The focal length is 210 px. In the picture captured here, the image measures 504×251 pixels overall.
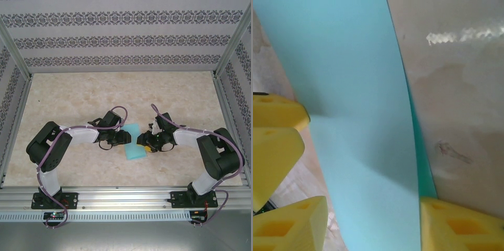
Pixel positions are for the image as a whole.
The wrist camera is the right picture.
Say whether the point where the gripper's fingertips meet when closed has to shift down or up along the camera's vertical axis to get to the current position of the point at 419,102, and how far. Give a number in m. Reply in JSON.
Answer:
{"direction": "up", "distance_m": 0.045}

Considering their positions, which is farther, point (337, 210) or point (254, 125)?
point (337, 210)

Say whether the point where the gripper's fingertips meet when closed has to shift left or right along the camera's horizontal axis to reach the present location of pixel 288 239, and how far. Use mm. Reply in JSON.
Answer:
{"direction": "left", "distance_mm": 22}

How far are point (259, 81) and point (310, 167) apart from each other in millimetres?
92

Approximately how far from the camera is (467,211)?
74mm

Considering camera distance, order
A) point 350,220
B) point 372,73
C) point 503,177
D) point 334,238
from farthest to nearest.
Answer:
point 334,238
point 350,220
point 372,73
point 503,177

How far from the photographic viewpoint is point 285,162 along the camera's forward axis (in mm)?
98

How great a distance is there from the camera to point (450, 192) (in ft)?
0.269

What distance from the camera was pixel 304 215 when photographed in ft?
0.228

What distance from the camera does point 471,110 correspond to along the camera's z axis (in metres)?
0.064

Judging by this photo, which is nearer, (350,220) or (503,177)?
(503,177)

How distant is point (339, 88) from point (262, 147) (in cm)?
4.6

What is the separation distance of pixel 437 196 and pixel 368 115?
0.047 meters

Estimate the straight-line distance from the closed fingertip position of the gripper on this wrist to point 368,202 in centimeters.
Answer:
3.9

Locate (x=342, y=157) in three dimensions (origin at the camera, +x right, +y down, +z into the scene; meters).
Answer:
(-0.023, 0.020, 0.130)

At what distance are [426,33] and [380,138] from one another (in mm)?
50

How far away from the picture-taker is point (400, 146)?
9.0 cm

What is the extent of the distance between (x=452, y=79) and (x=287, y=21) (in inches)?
3.97

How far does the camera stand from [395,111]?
0.085 m

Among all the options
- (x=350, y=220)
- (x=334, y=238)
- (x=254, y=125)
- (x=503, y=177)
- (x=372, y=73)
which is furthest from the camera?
(x=334, y=238)

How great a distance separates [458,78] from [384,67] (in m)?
0.029

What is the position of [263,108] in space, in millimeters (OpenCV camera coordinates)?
(-72, -11, 125)

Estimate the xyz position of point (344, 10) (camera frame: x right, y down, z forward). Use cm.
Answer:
(-1.4, -4.7, 8.3)

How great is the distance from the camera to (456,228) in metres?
0.072

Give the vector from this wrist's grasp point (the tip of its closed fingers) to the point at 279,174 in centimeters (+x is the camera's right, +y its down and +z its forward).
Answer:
(-4.3, -1.3, 0.2)

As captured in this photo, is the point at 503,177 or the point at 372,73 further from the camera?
the point at 372,73

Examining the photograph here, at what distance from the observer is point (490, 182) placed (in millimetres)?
69
